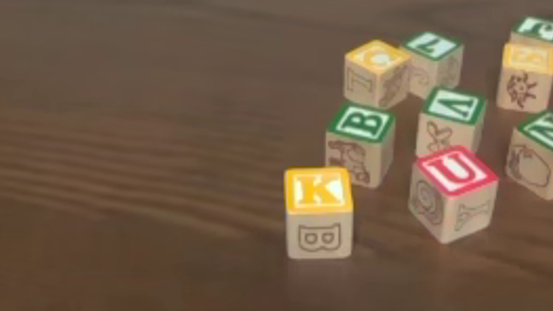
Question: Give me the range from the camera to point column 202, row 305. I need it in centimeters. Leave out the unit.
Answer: 30.8

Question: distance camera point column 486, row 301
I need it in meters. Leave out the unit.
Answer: 0.304

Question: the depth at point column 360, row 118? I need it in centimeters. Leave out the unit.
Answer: 36.2

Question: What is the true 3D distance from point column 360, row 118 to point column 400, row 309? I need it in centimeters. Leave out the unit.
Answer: 10.5

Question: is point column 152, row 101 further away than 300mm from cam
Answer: yes

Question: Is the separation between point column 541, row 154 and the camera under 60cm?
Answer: yes

